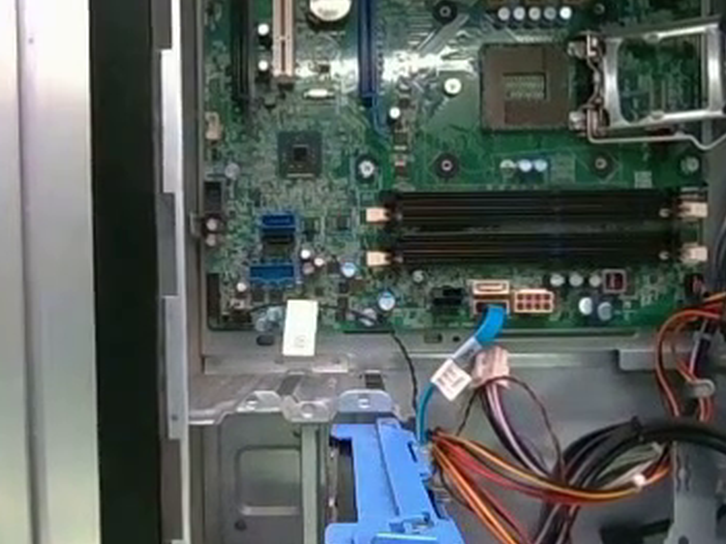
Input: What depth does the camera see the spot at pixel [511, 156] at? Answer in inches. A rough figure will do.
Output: 16 in or so.
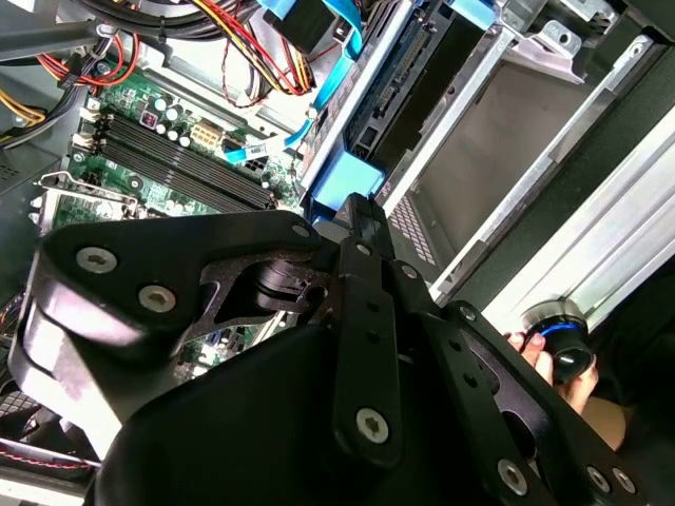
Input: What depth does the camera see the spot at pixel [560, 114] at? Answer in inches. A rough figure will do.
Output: 8 in or so.
